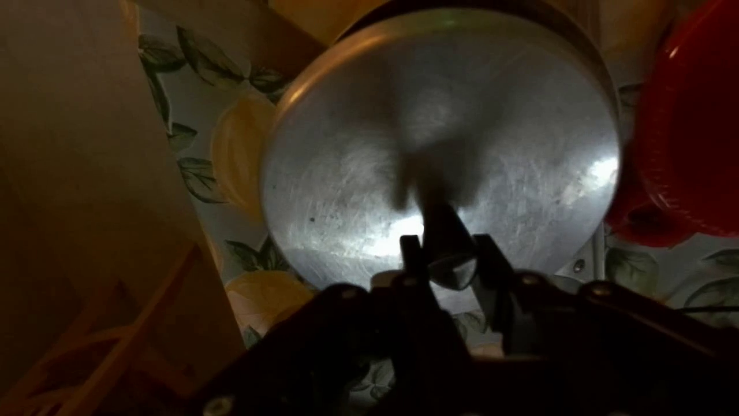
1. So how far is the spot at (368,242) from the spot at (51,300) (inches)? Roughly is fine.
About 59 in.
2. From the camera's viewpoint, is the lid seen at (347,173) closer in than the spot at (54,114)? Answer yes or no.
Yes.
3. Determine the distance from the lid seen at (347,173) to the spot at (264,283). Answer in inches. Roughly is fine.
About 8 in.
4. Distance of the spot at (264,283) from the lens (inches)? Roughly is fine.
About 13 in.
5. What distance is the spot at (0,218) from the camera at (inches)? Roughly is fine.
About 46 in.
6. What's the distance from my viewpoint to the spot at (368,242) (inches)? Roughly is fine.
About 7 in.
7. For the log: distance between the spot at (702,305) and the spot at (0,218) (inches)? Roughly is fine.
About 60 in.
8. Let me check the distance from the spot at (147,250) to the spot at (54,114). Answer in inches. Roughly is fine.
About 17 in.
